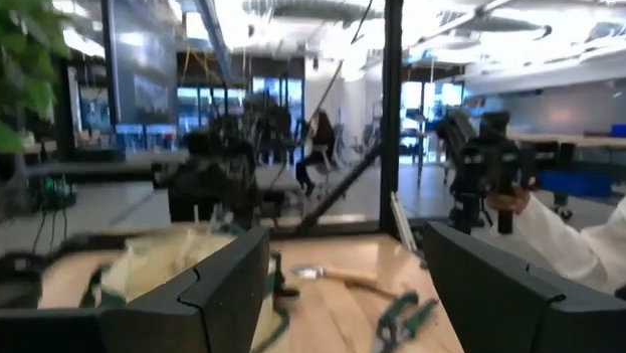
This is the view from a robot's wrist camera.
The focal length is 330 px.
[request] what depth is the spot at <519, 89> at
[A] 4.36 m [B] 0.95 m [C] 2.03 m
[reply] A
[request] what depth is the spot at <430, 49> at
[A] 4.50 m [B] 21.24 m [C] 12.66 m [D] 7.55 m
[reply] A
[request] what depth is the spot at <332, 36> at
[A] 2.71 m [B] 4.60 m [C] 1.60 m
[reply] B
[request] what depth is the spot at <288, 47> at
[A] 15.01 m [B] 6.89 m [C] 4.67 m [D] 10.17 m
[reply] C
